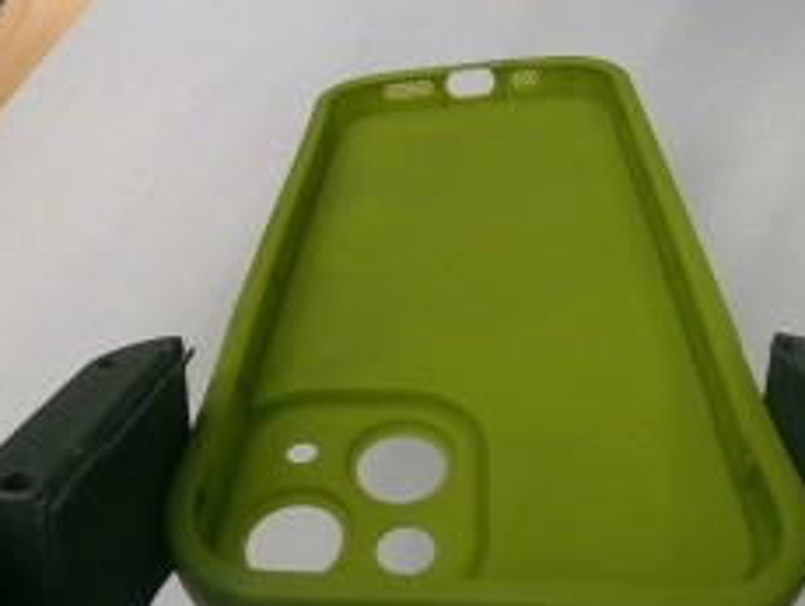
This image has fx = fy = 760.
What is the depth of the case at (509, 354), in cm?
9.8
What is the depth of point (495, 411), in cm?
9.8
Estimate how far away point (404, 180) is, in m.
0.166
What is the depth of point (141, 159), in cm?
32.0
